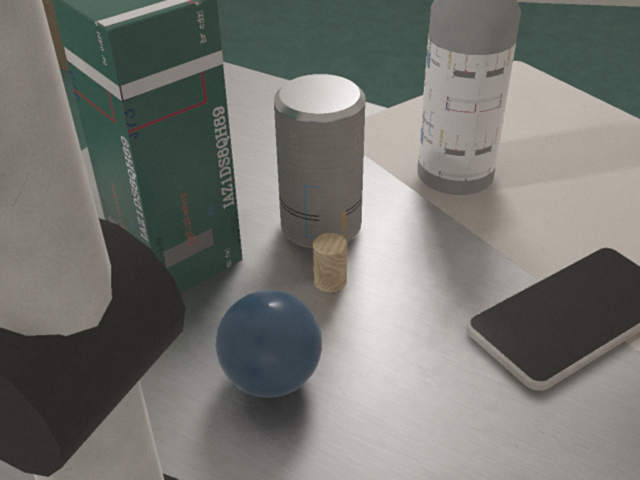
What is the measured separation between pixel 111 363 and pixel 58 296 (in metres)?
0.034

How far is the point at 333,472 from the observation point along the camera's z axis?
1.447ft

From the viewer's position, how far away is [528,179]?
66.8 centimetres

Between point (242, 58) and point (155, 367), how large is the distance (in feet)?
8.146

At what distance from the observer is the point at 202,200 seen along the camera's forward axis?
52.8 cm

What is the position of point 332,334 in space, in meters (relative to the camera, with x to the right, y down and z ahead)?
(0.009, 0.066, 0.526)

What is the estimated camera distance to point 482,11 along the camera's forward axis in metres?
0.553

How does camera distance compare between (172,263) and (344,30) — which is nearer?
(172,263)

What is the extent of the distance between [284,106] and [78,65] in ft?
0.456

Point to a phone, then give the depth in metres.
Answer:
(563,319), 0.523 metres

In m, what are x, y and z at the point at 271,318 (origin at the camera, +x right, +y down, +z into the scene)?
(-0.029, 0.046, 0.447)

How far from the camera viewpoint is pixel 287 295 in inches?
18.46

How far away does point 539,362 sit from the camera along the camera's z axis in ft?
1.618

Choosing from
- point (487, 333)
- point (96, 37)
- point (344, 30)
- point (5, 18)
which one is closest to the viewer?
point (5, 18)

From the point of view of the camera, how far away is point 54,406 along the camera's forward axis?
241mm

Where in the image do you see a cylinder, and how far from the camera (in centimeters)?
[330, 262], 54.0 centimeters

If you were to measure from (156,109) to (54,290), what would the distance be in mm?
248

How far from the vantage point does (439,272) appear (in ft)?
1.886

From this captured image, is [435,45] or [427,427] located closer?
[427,427]
